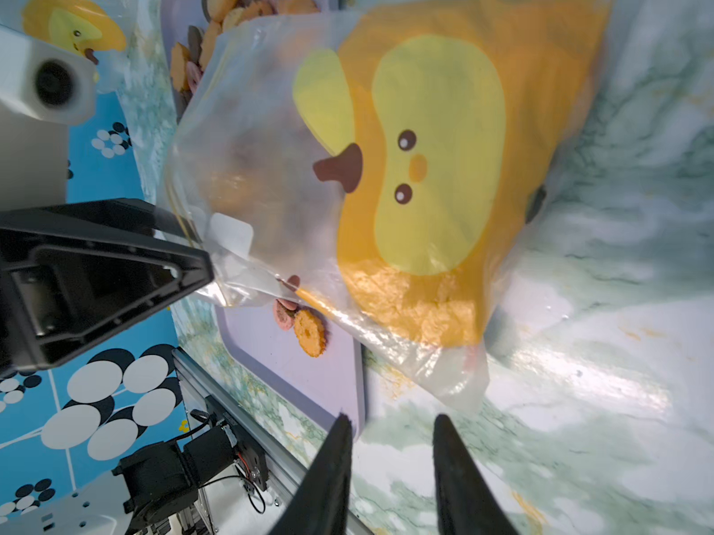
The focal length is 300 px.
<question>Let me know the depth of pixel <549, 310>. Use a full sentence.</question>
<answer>The range from the camera to pixel <549, 310> is 0.13m.</answer>
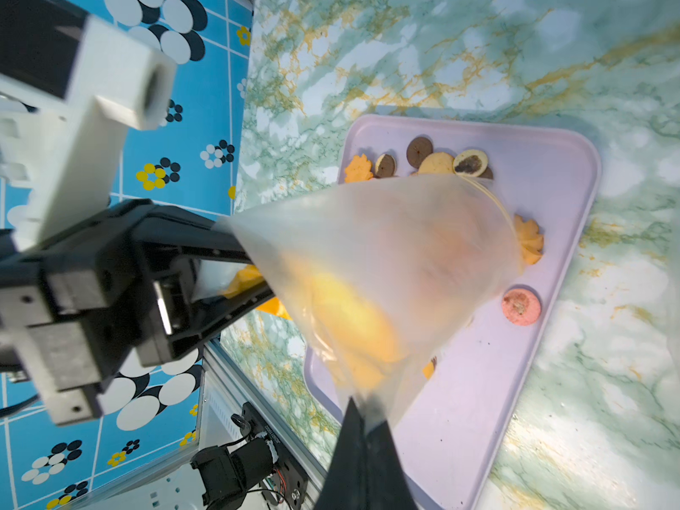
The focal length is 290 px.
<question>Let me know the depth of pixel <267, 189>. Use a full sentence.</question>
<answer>The range from the camera to pixel <267, 189> is 0.51m.</answer>
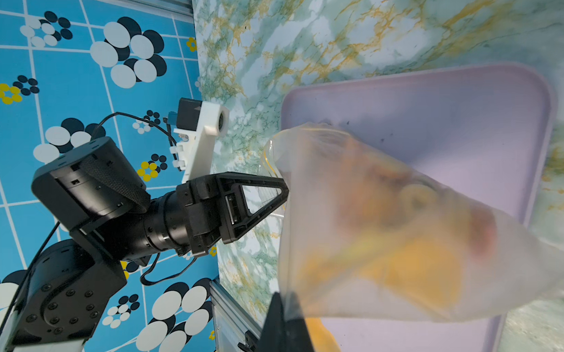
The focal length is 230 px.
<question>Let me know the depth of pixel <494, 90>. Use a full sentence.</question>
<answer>The range from the camera to pixel <494, 90> is 0.18m.</answer>
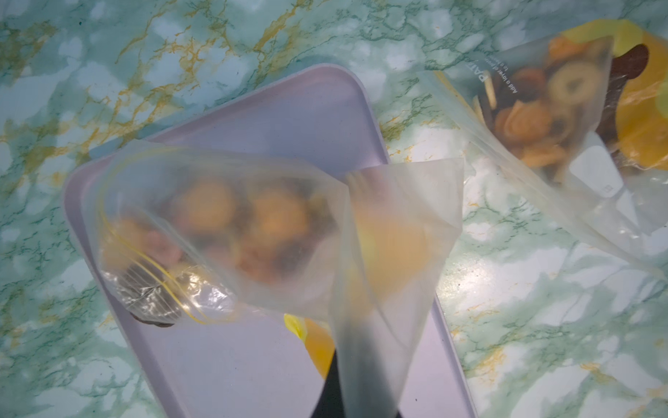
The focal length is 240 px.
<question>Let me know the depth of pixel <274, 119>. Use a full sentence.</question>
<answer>The range from the camera to pixel <274, 119> is 0.21m.</answer>
